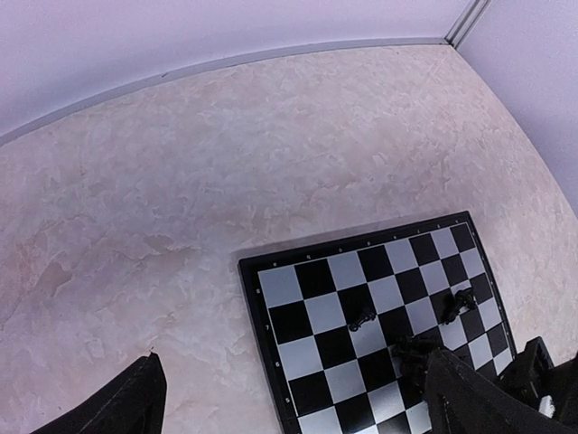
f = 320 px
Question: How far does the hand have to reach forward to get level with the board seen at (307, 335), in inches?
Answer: 4.9 inches

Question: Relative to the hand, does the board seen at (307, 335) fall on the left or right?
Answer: Right

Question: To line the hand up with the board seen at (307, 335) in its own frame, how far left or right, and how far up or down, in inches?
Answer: Right 0.5 inches and down 4.5 inches

